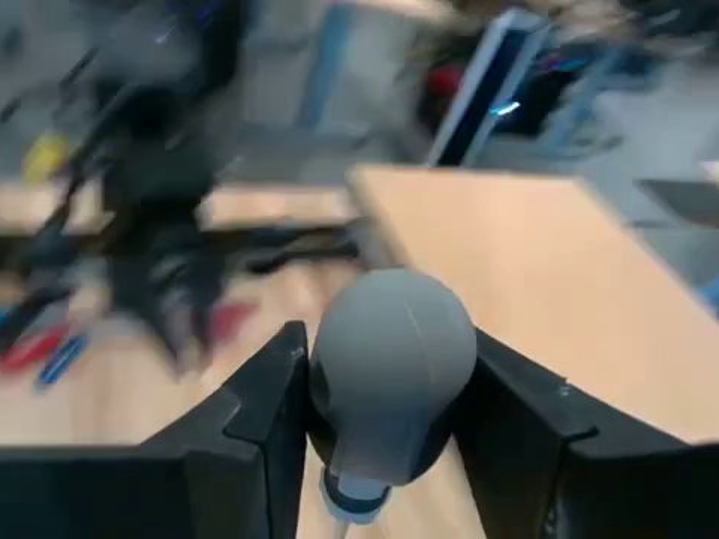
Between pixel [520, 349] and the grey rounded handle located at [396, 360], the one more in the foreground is the grey rounded handle located at [396, 360].
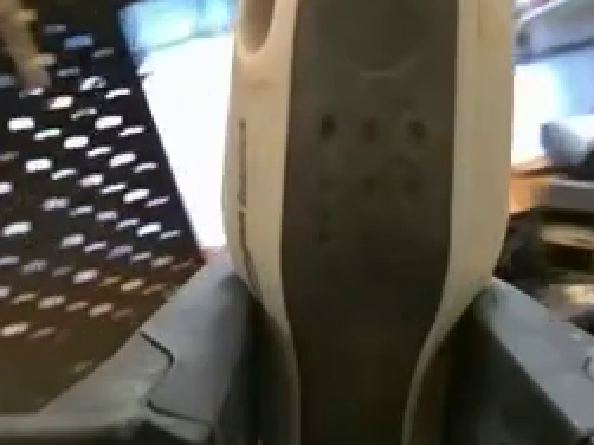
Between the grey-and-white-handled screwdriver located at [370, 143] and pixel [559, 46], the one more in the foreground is the grey-and-white-handled screwdriver located at [370, 143].
